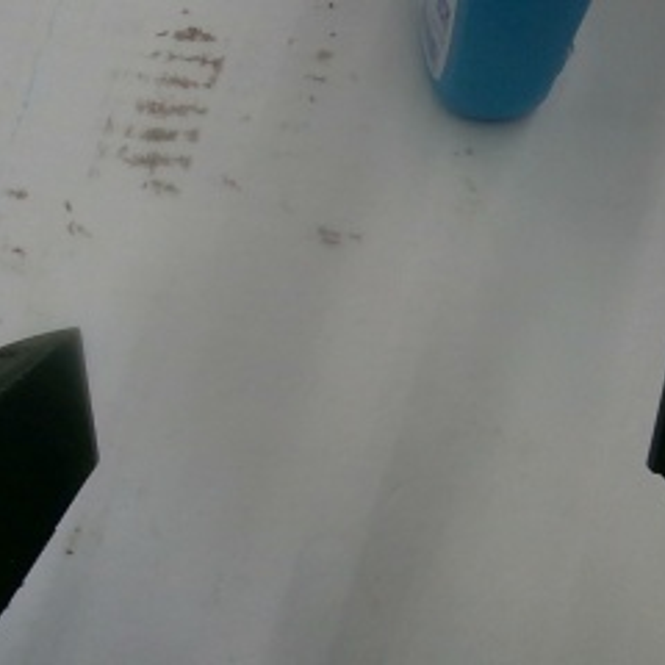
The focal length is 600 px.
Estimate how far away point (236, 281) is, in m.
0.220
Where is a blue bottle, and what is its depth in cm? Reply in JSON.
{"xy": [494, 40], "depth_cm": 18.1}
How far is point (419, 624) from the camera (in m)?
0.192
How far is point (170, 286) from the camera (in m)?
0.222
